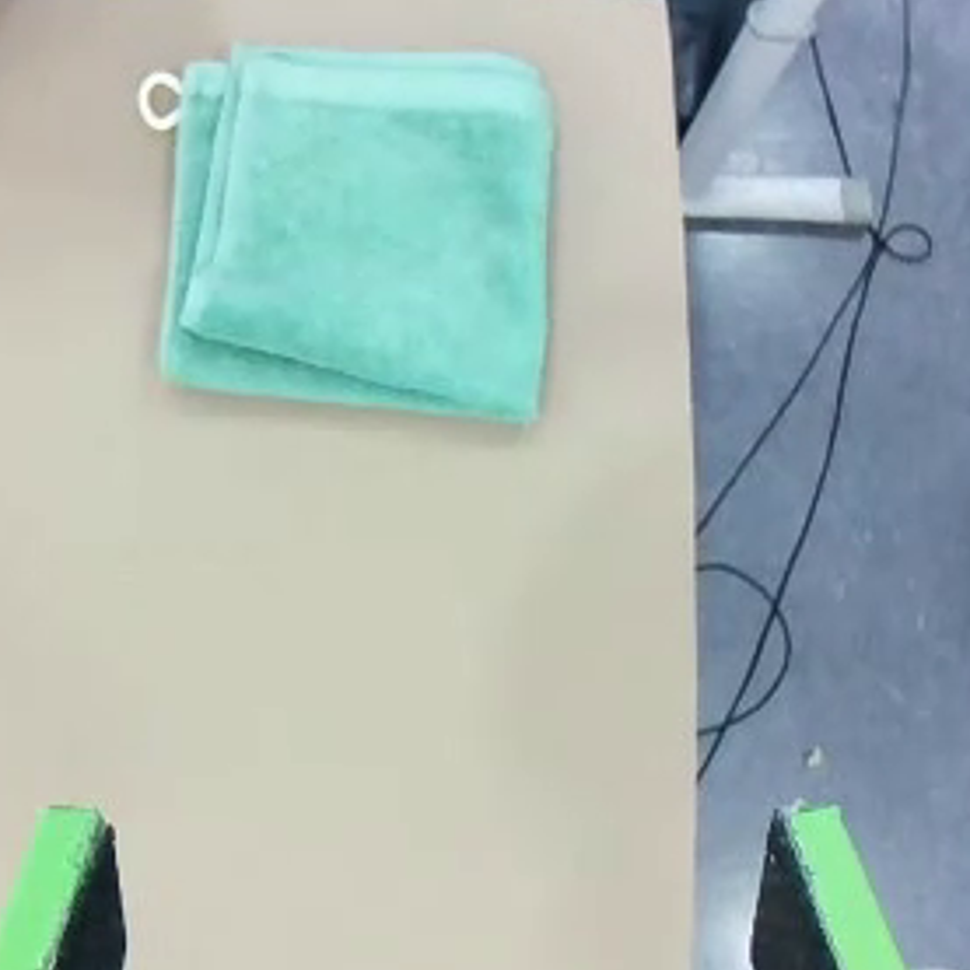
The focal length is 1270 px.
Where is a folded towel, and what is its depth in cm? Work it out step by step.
Location: (362, 225)
Edges: (171, 222), (549, 240)
Apparent span = sqrt((549 - 171)^2 + (240 - 222)^2) = 378 px
True span ≈ 18.4 cm
Distance = focal length * true span / apparent span = 1270 * 18.4 / 378 = 61.8 cm
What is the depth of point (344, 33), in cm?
63.0
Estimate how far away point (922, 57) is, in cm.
159.9
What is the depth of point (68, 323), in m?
0.601
